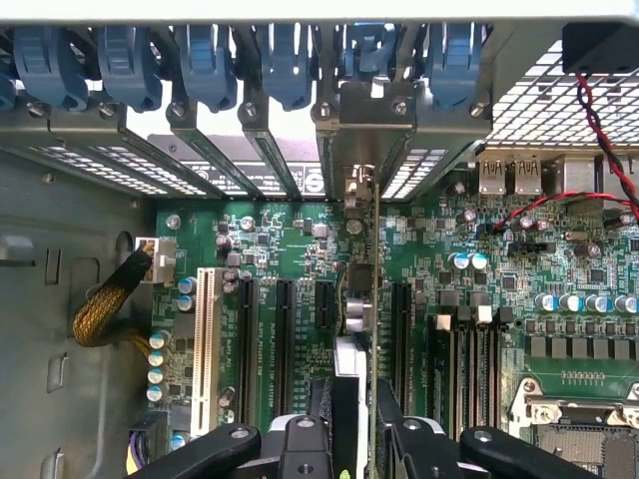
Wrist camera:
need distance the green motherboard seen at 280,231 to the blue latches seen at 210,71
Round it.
13 centimetres

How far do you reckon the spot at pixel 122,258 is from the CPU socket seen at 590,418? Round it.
26 centimetres

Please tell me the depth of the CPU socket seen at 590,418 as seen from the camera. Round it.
20 centimetres

